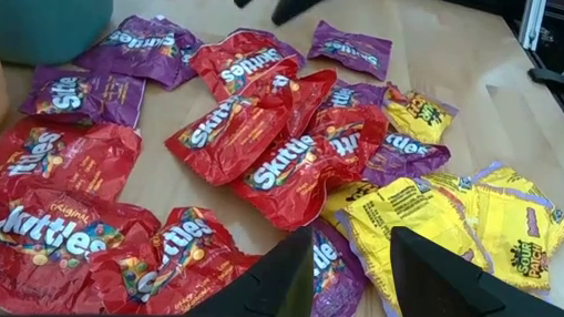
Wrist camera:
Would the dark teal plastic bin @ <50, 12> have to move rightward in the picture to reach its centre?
Yes
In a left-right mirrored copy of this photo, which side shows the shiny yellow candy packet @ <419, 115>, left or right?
Left
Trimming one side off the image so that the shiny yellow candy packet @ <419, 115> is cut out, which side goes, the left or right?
Right
